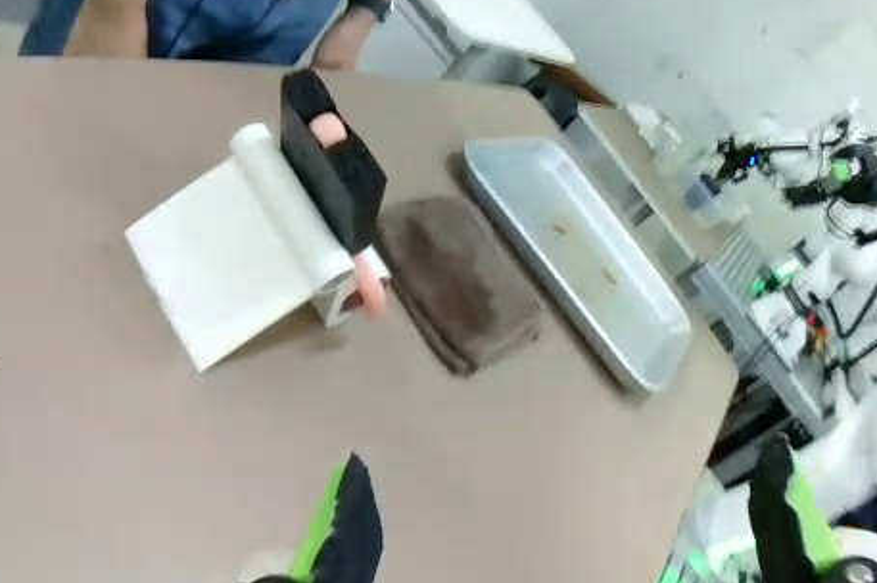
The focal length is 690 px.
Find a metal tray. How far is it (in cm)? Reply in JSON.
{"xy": [528, 183], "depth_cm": 91.9}
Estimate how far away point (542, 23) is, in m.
1.649
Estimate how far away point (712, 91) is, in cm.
380.6
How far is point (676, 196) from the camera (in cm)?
232.5
